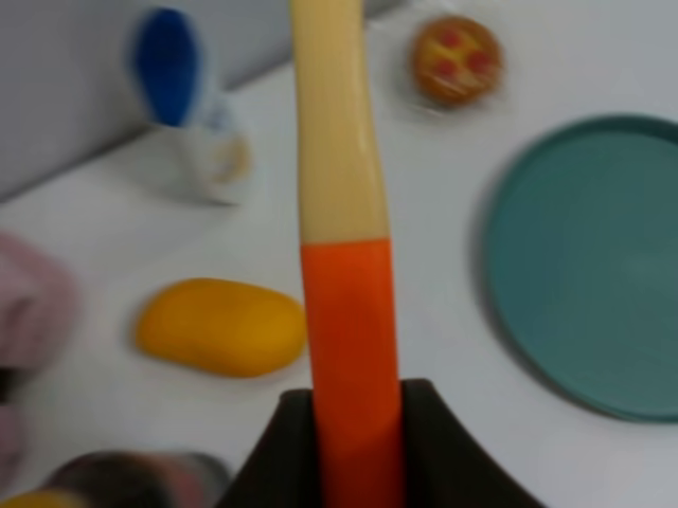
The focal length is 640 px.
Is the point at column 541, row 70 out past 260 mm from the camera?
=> yes
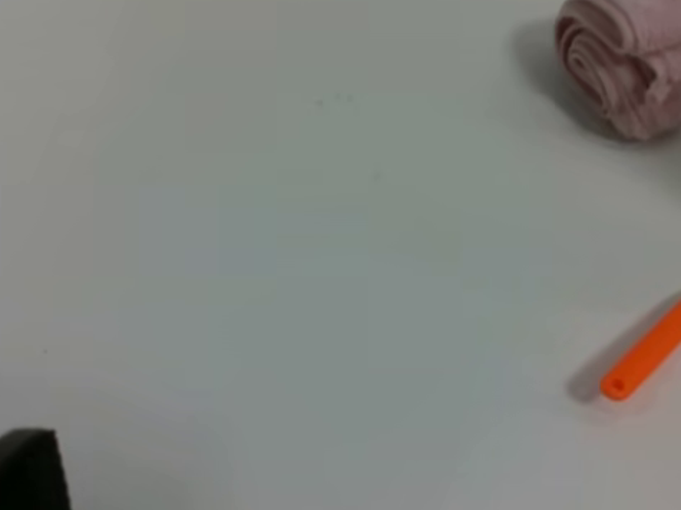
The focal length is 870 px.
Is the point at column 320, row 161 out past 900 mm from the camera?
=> no
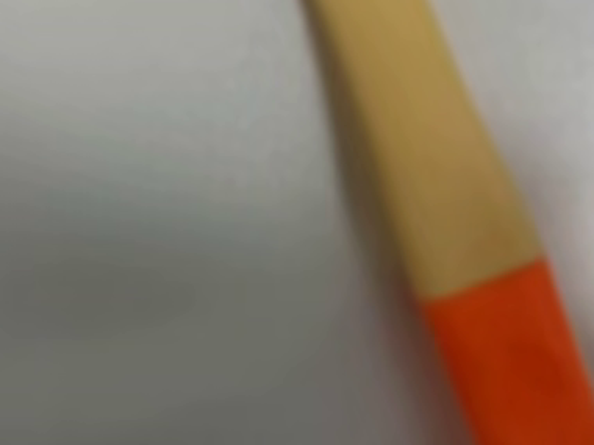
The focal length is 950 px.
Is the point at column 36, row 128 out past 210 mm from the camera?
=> no
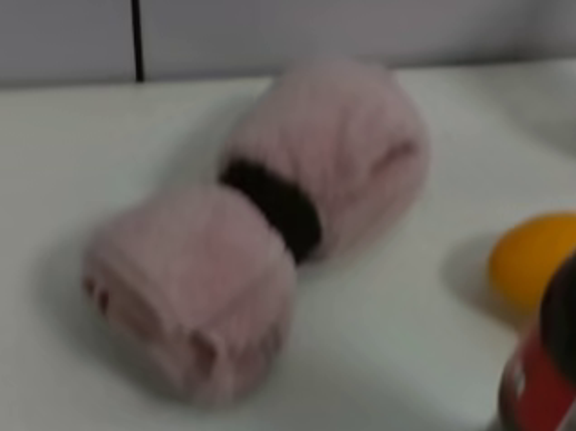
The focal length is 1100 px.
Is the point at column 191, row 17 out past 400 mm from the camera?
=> yes
